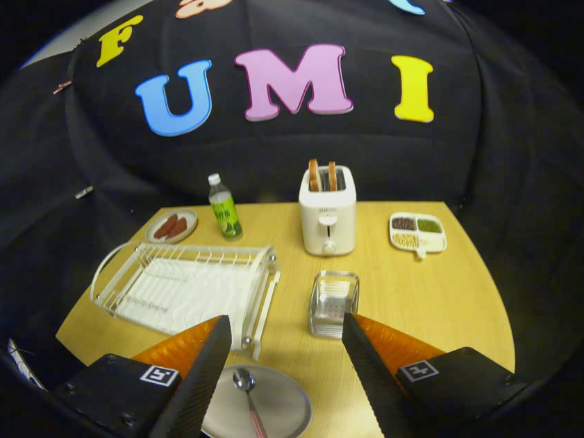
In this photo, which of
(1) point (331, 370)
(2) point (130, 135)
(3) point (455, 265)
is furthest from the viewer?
(2) point (130, 135)

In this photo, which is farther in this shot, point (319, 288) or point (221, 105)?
point (221, 105)

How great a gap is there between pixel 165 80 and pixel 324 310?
0.915m

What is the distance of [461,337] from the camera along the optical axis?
0.260 meters

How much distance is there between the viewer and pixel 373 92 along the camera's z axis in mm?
570

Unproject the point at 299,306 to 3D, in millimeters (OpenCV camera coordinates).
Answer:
(15, 188, 399)

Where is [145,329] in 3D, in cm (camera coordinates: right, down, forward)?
(-32.0, 27.1, 36.2)

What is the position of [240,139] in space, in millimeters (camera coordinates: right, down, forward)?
(-169, -304, 703)

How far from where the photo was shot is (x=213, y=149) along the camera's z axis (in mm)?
728

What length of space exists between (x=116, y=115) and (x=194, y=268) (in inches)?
31.50

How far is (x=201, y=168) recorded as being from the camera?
77.4 cm

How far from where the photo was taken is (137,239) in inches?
26.65

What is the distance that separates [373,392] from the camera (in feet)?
0.231

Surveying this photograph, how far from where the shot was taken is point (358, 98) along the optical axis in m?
0.591

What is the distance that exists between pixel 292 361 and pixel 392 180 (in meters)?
0.719

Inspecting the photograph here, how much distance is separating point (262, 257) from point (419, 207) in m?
0.522

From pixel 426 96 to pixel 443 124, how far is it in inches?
5.06

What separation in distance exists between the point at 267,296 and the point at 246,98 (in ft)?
2.130

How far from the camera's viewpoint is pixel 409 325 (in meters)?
0.318

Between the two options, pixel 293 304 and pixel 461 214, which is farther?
pixel 461 214

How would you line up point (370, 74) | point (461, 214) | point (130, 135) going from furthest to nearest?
point (461, 214) → point (130, 135) → point (370, 74)

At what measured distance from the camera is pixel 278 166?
29.84 inches
